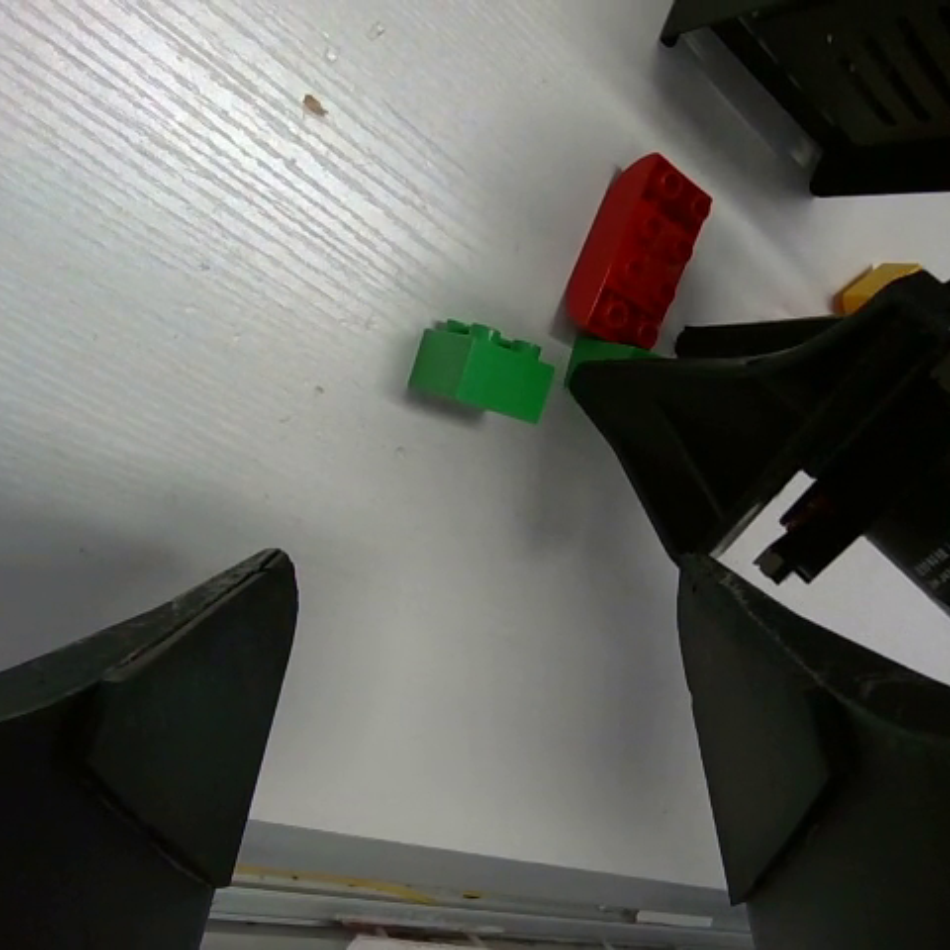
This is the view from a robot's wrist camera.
> Is 5.1cm more than the distance from the fingertips to the green lego? Return a boolean.
False
